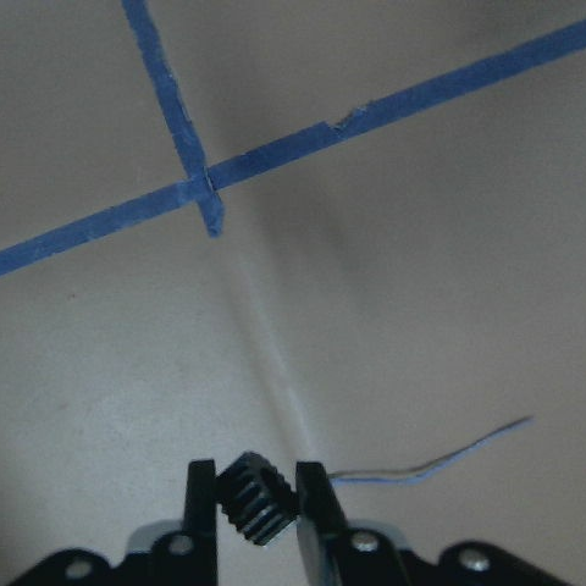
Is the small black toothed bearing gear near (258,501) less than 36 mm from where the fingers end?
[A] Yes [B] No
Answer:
[A]
